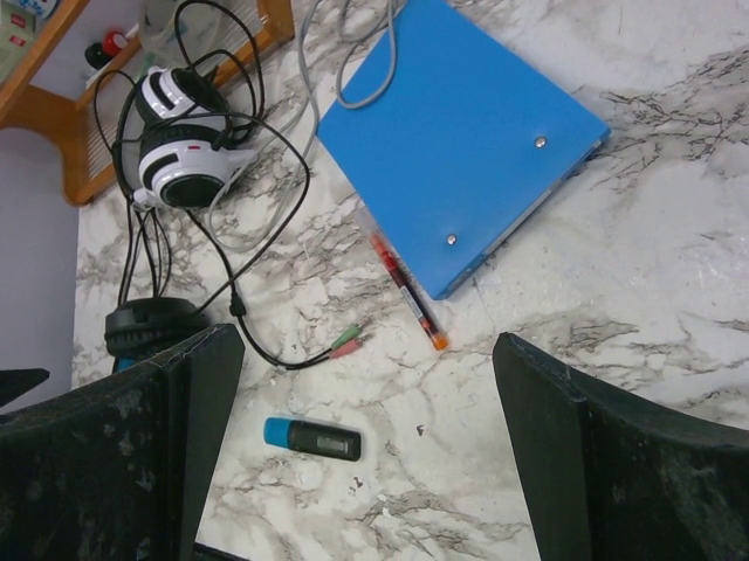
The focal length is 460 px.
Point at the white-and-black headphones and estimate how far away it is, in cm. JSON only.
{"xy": [191, 157], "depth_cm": 45.0}
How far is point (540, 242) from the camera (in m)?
0.316
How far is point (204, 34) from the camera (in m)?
0.540
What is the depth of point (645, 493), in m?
0.065
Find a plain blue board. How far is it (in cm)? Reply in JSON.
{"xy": [442, 163], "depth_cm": 34.9}
